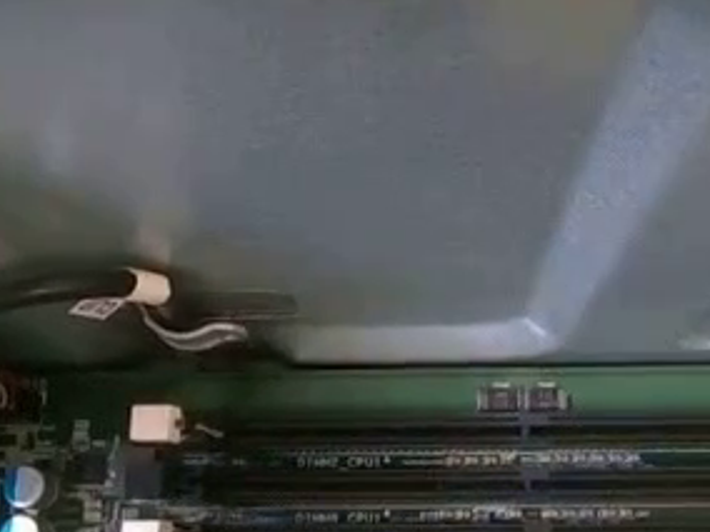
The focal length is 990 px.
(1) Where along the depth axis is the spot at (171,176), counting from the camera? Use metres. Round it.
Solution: Roughly 0.12m from the viewpoint.
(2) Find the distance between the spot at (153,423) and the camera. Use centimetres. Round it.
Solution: Its depth is about 17cm.
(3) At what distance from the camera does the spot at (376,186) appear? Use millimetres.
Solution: 123mm.
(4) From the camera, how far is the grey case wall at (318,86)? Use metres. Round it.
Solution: 0.10m, roughly.
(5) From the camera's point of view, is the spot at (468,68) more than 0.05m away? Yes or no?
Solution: yes
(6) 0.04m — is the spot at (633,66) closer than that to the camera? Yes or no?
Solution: no
